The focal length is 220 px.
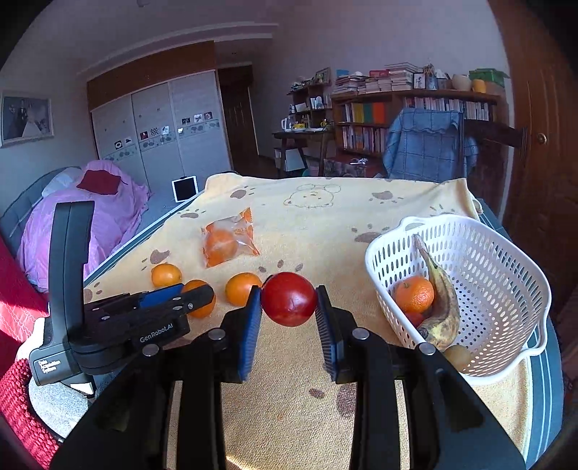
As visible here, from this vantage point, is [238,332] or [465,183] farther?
[465,183]

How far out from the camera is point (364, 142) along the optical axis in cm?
180.1

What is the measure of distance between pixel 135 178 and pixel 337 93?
11.118ft

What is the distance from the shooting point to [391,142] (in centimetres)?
124.3

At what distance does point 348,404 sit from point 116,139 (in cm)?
429.5

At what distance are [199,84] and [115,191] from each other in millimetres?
2528

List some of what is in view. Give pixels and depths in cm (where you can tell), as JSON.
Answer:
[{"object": "white basket", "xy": [506, 253]}, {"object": "red fruit", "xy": [289, 298], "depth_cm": 10.9}]

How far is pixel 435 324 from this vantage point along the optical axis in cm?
12.1

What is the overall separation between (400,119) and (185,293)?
1482mm

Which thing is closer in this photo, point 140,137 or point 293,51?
point 293,51

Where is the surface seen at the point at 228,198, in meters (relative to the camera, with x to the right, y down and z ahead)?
(-0.144, -0.095, 0.529)

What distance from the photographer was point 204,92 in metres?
2.986

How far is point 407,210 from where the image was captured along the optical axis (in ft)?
1.158

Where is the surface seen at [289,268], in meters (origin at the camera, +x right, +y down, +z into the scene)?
(0.003, 0.040, 0.288)

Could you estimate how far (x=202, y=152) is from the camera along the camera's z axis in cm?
343.2

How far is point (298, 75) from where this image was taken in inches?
102.94

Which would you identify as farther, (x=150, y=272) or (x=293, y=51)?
(x=293, y=51)

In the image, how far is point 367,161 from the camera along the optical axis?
161.2 centimetres
